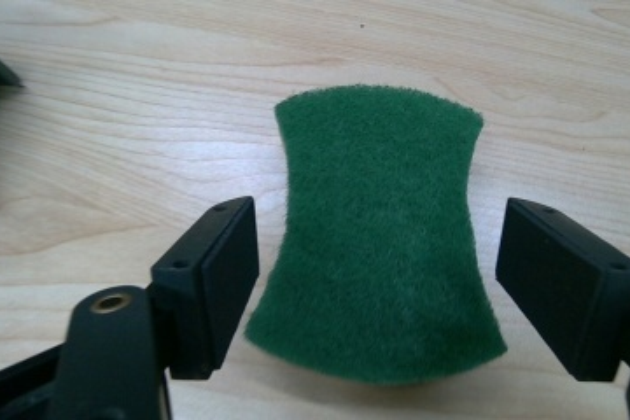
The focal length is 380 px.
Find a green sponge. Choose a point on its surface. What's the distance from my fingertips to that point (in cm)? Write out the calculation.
Where the fingertips would meet: pixel (377, 232), depth ~ 11.2 cm
Green sponge: pixel (371, 314), depth ~ 11.1 cm
Forward = object depth - fingertip depth = 11.1 - 11.2 = -0.1 cm
Right of the fingertips ~ -0.2 cm
Down from the fingertips ~ 2.4 cm
Total distance = sqrt(forward**2 + right**2 + down**2) = sqrt((-0.1)**2 + (-0.2)**2 + 2.4**2) = 2.4 cm
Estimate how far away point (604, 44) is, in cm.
18.0
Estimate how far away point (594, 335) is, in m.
0.071
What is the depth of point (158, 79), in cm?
17.1
